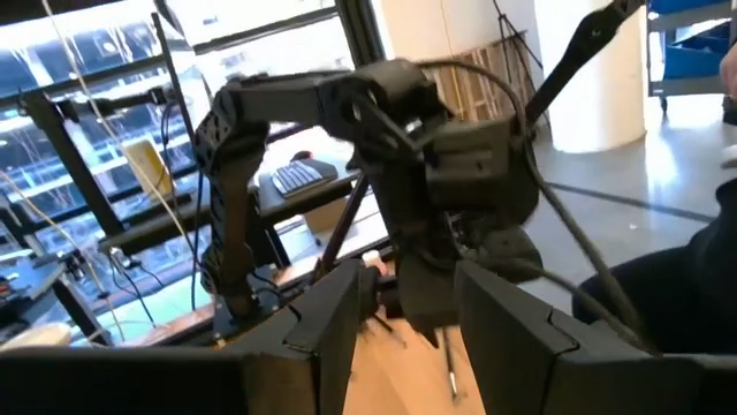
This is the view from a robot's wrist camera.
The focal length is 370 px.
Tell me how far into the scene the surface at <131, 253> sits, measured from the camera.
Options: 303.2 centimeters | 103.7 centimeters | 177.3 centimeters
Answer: 103.7 centimeters
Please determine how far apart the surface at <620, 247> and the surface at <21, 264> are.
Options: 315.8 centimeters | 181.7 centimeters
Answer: 315.8 centimeters
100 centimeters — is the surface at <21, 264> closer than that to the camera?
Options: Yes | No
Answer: No
